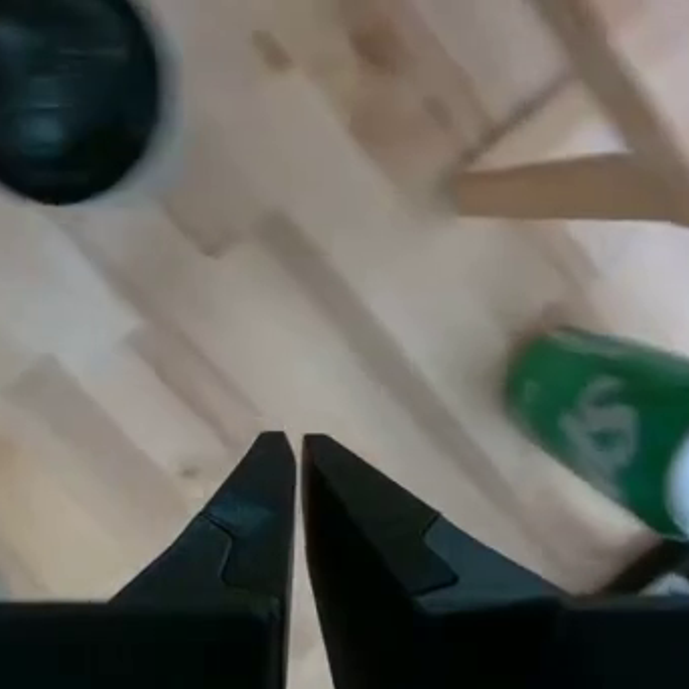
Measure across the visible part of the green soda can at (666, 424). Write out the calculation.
Real size ≈ 6.1 cm
Opposite edges: (639, 517), (686, 358)
Size in the image = sqrt((686 - 639)^2 + (517 - 358)^2) = 166 px
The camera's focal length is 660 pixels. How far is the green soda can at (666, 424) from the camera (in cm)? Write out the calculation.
Depth = focal length * real size / size in the image = 660 * 6.1 / 166 = 24.3 cm
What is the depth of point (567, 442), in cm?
27.5
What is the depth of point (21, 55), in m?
0.148
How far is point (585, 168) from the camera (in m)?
0.199
